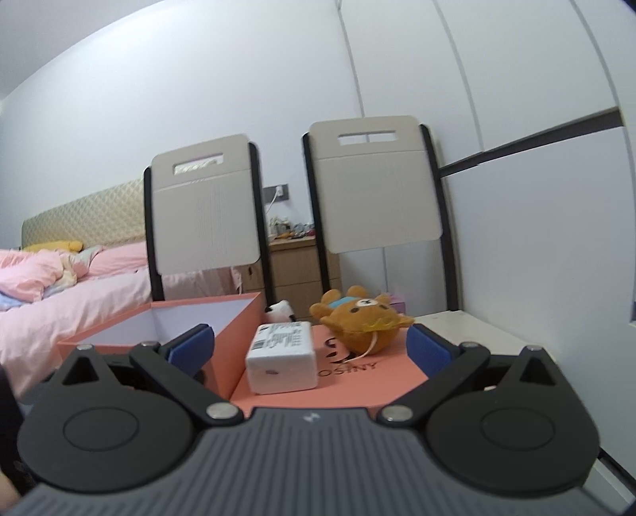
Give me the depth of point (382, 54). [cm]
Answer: 99.3 centimetres
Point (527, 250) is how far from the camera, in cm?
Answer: 41.5 centimetres
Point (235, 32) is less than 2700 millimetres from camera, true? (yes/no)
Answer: yes
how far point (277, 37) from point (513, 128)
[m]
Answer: 1.726 metres
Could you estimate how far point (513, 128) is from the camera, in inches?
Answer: 15.6 inches
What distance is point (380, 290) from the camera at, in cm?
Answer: 166.7 centimetres
